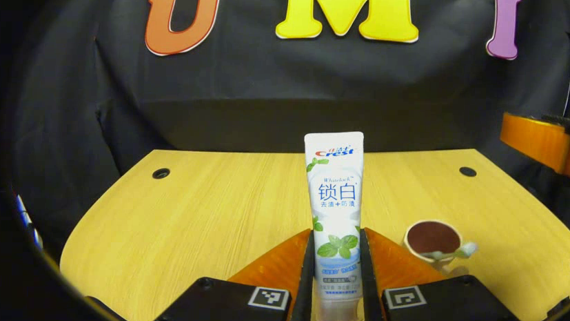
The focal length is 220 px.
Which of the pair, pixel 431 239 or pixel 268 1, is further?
pixel 268 1

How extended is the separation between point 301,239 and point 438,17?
0.588 m

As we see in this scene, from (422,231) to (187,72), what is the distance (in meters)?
0.629

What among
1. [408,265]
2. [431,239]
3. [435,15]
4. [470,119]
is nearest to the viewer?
[408,265]

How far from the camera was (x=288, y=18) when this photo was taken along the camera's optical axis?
0.413 meters

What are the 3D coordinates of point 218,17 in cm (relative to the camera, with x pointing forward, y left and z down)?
(43.0, 19.6, -38.9)

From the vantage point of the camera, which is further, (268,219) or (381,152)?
(381,152)

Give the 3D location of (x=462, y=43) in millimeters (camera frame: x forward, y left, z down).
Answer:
(327, -407, -323)

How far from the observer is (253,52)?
0.468m

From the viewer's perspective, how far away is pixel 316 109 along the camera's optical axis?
0.519 meters

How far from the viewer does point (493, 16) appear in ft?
0.822

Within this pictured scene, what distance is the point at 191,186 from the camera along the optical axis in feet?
1.545

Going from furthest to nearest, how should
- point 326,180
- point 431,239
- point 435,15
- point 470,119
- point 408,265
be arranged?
1. point 470,119
2. point 435,15
3. point 431,239
4. point 326,180
5. point 408,265

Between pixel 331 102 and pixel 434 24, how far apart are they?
350 mm

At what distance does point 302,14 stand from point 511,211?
69.6cm

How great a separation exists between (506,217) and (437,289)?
1.428ft

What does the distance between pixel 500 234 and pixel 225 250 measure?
479mm

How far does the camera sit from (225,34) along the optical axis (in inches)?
17.76

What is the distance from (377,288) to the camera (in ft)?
0.243

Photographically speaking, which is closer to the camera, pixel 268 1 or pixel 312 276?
pixel 312 276

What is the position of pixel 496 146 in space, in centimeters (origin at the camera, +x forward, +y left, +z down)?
(48.7, -70.2, -4.1)

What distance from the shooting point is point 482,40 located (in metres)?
0.306

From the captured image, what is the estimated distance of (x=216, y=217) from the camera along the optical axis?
0.382 metres
